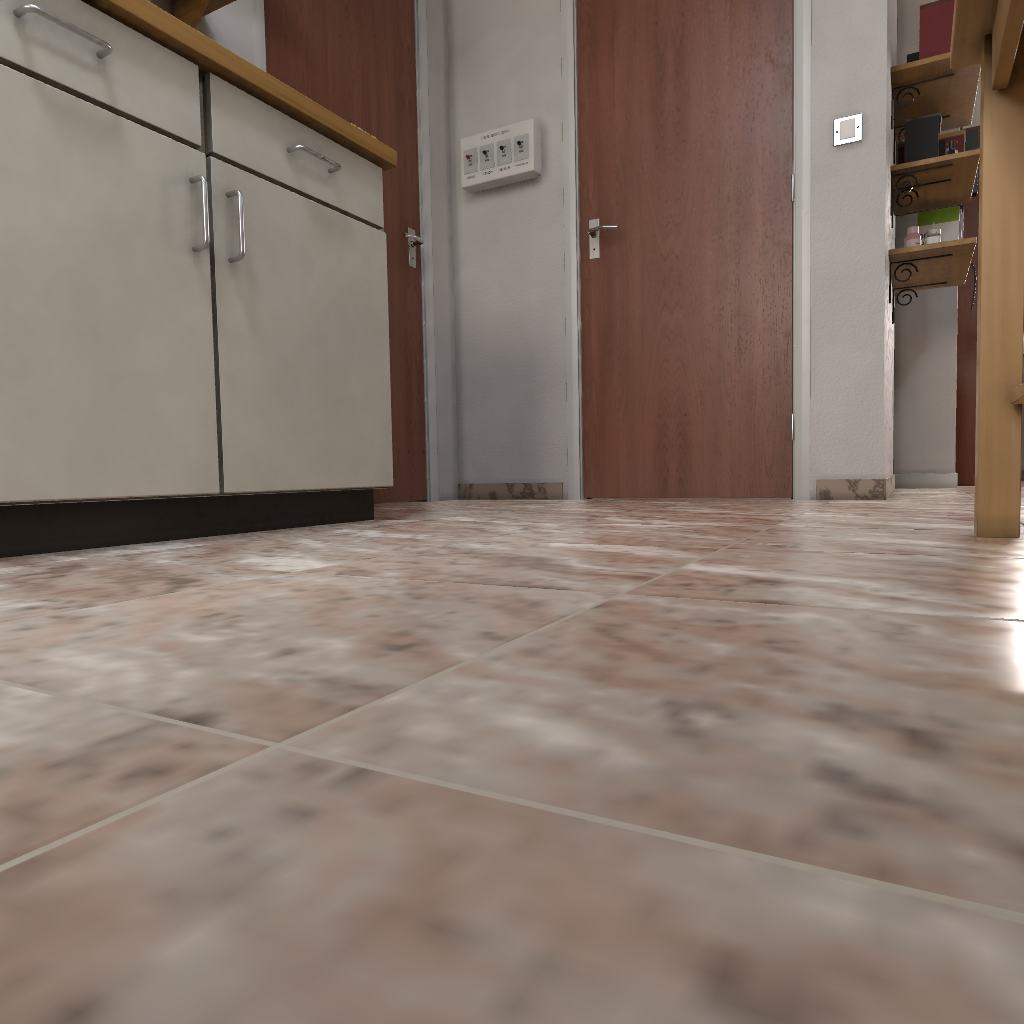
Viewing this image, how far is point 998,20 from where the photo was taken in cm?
98.3

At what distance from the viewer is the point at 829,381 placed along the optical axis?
7.885 ft

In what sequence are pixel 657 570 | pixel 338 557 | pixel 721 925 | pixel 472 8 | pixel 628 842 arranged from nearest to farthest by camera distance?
pixel 721 925 < pixel 628 842 < pixel 657 570 < pixel 338 557 < pixel 472 8

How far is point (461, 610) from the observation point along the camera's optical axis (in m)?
0.598

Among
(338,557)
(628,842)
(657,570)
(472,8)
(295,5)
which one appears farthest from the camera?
(472,8)

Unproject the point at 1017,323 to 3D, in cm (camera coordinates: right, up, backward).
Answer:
(74.6, 27.8, -106.7)

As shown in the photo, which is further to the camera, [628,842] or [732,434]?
[732,434]

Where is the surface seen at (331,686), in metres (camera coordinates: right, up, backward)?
(-0.097, -0.094, -0.389)

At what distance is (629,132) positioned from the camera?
2699mm

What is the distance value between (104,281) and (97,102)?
28.1cm

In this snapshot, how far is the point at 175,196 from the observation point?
4.127ft

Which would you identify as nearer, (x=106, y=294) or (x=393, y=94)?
(x=106, y=294)

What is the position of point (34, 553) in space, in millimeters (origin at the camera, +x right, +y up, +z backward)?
(-743, -65, -1125)

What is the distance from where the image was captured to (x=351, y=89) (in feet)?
8.349

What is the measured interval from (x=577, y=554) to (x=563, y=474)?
6.312 ft

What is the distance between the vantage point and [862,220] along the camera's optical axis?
233.0cm

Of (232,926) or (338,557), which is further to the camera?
(338,557)

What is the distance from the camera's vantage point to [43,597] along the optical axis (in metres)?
0.707

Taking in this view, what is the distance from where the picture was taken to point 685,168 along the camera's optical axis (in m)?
2.607

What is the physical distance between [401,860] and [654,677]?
0.213 metres

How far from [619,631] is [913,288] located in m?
3.208

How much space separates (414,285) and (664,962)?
2920mm

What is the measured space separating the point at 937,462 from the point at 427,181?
8.580 ft
